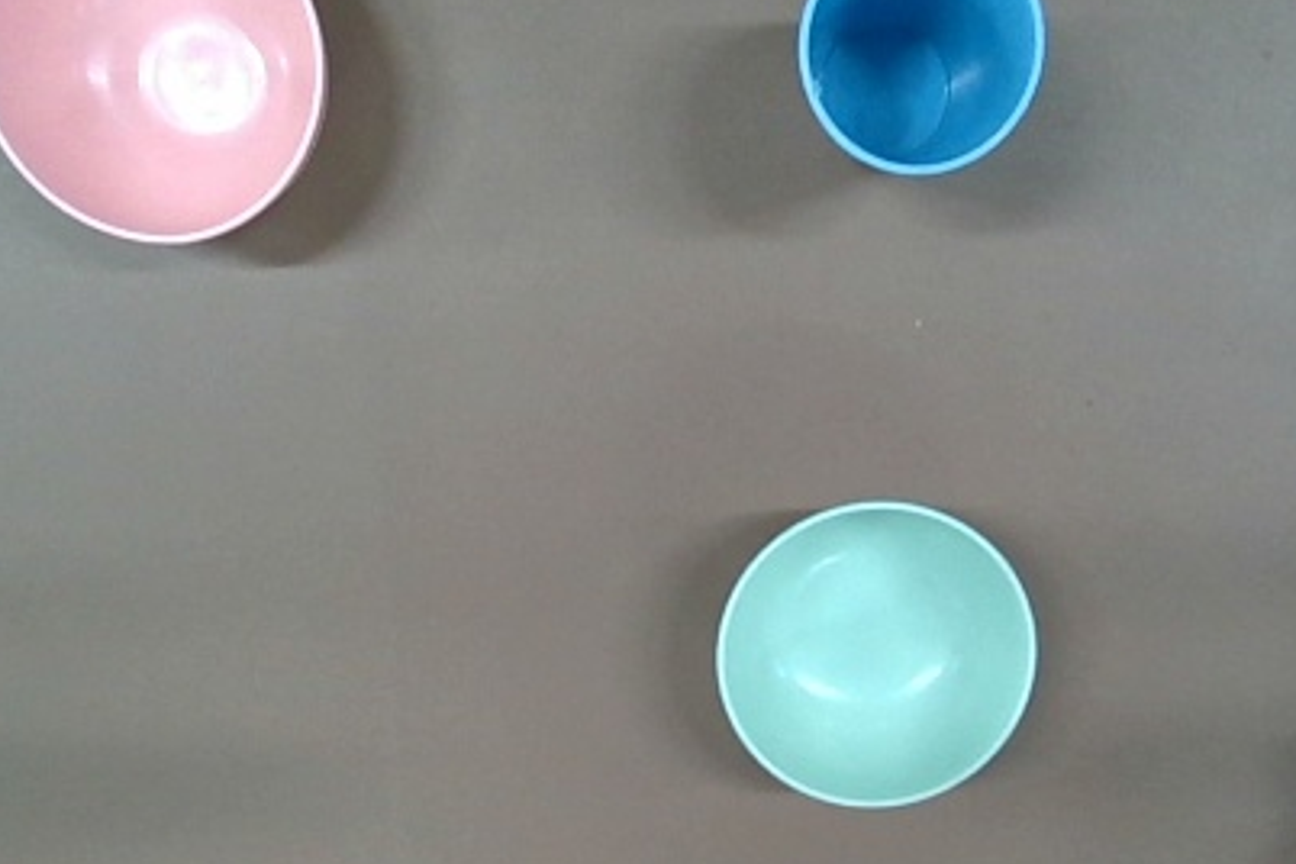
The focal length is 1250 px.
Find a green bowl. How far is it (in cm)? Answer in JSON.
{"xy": [875, 630], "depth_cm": 57.3}
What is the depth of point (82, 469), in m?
0.563
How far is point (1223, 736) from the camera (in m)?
0.591
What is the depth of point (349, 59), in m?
0.519
